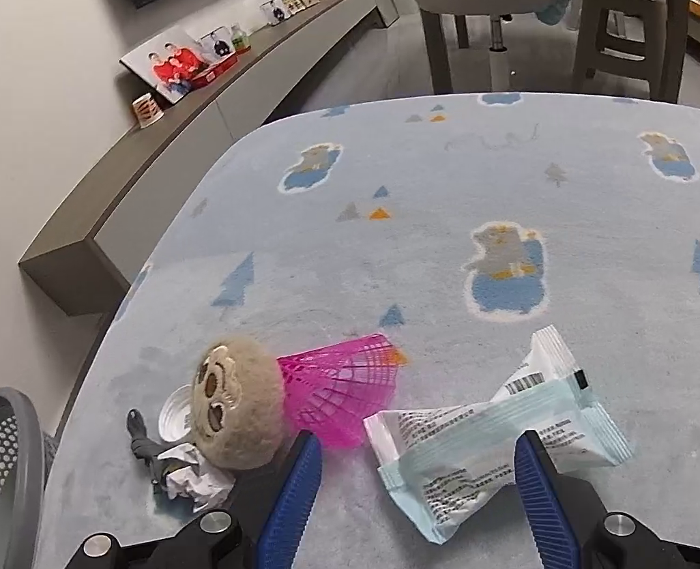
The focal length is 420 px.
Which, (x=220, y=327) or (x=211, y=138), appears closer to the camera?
(x=220, y=327)

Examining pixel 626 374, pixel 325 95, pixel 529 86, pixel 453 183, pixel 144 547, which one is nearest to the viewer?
pixel 144 547

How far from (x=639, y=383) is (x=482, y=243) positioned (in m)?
0.142

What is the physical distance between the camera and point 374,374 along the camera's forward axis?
0.215 metres

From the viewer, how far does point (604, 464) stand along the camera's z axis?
0.470ft

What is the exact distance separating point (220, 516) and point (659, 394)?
21.6cm

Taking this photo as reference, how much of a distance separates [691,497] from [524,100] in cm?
42.9

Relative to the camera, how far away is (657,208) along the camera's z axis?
26.1cm

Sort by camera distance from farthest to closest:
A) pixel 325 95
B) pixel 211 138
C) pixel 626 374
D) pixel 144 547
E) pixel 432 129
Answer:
pixel 325 95 → pixel 211 138 → pixel 432 129 → pixel 626 374 → pixel 144 547

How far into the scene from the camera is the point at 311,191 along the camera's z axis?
1.263 ft

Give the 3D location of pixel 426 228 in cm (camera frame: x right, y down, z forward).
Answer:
(5.5, -4.2, 30.7)

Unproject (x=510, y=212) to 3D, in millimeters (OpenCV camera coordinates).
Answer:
(118, -57, 296)

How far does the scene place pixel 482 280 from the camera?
0.260 metres

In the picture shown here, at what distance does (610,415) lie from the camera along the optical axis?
17.6 centimetres

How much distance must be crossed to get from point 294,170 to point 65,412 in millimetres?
880

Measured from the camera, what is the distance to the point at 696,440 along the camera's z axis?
0.149m

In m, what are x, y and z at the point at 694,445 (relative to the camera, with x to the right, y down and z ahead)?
(0.173, 0.077, 0.147)

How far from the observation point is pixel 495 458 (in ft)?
0.492

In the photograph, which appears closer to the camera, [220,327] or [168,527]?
[168,527]

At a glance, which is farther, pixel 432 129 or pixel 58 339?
pixel 58 339

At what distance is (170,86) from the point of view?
42.10 inches

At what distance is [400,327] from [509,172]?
17.7 centimetres

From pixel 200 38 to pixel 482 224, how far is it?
1400 millimetres
